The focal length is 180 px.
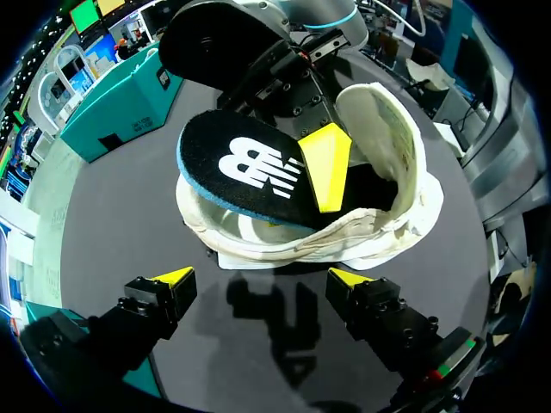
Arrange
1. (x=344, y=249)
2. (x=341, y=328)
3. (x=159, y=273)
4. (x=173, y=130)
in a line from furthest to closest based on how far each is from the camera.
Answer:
(x=173, y=130) > (x=159, y=273) > (x=341, y=328) > (x=344, y=249)

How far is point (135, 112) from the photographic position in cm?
25.2

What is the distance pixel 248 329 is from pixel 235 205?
0.166 m

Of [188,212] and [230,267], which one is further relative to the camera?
[230,267]

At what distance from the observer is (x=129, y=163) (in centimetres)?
28.0

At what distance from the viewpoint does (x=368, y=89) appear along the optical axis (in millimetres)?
67

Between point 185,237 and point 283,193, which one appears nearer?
point 283,193

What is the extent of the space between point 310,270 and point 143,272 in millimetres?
220

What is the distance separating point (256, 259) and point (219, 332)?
12.4 cm

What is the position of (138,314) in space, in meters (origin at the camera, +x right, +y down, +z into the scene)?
(-0.052, 0.043, 0.048)

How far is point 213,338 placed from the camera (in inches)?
6.33

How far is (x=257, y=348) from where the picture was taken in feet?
0.508

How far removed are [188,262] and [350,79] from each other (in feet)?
1.617

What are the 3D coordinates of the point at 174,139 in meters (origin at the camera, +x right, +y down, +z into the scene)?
(-0.174, -0.121, 0.286)

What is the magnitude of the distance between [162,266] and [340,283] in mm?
213

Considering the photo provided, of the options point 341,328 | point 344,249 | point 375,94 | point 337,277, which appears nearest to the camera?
point 375,94

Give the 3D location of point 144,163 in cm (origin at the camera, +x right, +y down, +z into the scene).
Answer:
(-23.2, -7.9, 27.3)

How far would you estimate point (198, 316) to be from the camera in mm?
172

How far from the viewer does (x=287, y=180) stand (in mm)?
91

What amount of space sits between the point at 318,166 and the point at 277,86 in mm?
64

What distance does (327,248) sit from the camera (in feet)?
0.377

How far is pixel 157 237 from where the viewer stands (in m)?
0.215

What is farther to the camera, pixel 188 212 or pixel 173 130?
pixel 173 130
